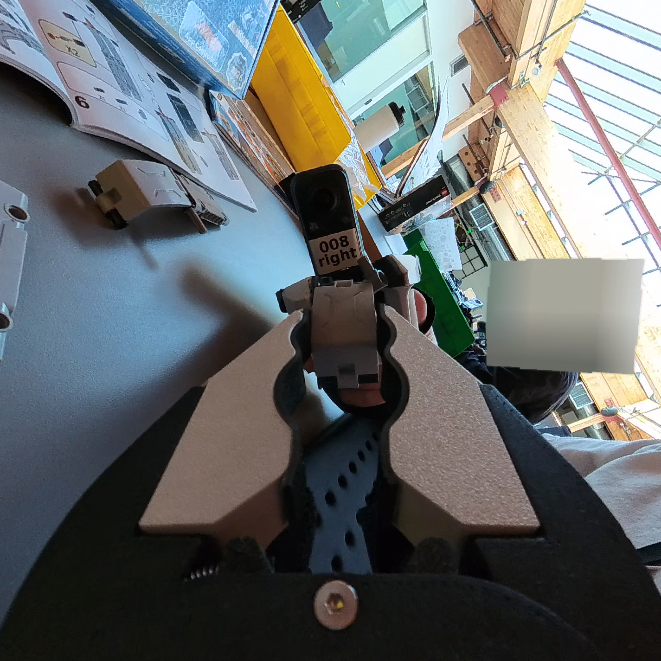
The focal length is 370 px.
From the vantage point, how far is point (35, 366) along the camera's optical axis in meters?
0.13

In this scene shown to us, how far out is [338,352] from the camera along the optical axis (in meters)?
0.14

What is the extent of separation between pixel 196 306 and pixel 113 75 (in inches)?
6.29

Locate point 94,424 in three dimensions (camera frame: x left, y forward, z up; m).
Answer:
(0.083, 0.134, -0.034)

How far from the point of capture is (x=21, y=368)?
124 mm

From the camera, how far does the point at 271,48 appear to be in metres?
0.63

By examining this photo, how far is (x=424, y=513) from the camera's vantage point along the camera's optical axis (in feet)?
0.21

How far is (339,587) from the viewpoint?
0.05m

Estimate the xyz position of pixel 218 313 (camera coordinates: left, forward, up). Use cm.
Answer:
(6.8, 23.4, 1.0)

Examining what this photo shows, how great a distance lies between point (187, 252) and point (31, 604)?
0.21m

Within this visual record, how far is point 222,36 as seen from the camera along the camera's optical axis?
34.0cm

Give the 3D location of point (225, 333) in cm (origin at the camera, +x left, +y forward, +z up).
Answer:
(6.3, 23.0, -0.3)

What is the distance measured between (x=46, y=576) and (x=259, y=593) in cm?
3.5

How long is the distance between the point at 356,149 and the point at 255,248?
521 mm

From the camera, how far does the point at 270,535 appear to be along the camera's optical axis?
0.07m

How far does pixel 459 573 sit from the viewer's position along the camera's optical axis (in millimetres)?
63

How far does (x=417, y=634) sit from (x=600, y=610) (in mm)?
27
